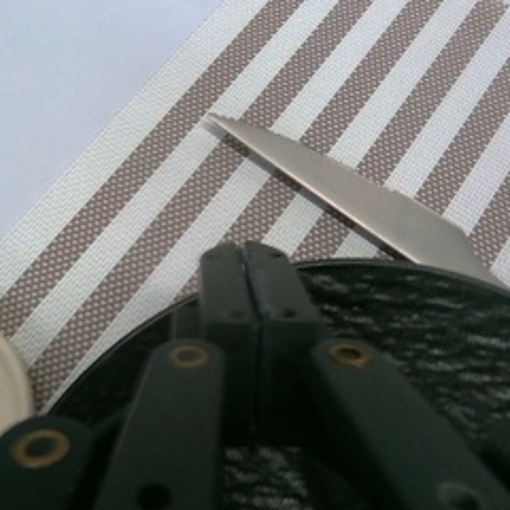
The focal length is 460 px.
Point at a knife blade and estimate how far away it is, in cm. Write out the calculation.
Location: (343, 192)
Edge pixels: (212, 113), (506, 285)
Apparent span = sqrt((506 - 212)^2 + (285 - 113)^2) = 341 px
Real span: about 11.7 cm
Depth = focal length * real span / apparent span = 460 * 11.7 / 341 = 15.8 cm
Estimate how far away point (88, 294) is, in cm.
15.3
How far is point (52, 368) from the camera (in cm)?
14.6
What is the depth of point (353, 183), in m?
0.164
